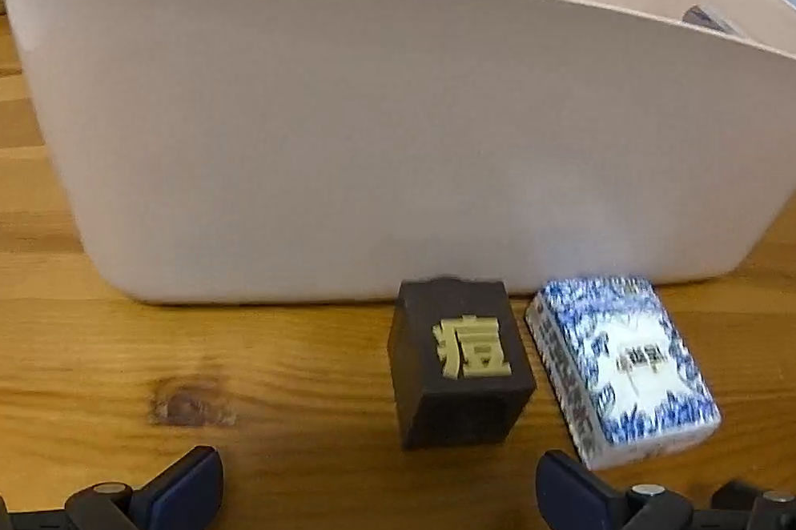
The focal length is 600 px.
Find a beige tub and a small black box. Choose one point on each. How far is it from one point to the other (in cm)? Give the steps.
Beige tub: at (302, 78), depth ≈ 12.5 cm
Small black box: at (458, 357), depth ≈ 16.1 cm
Gap in the image plane ≈ 7.4 cm
Depth gap = 16.1 - 12.5 = 3.6 cm
Total distance = √(gap in the image plane² + depth gap²) = √(7.4² + 3.6²) = 8.2 cm
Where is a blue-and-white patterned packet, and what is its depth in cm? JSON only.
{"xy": [627, 383], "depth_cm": 17.2}
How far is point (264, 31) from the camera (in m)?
0.113
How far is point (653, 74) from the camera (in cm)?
13.3
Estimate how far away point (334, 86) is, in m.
0.128
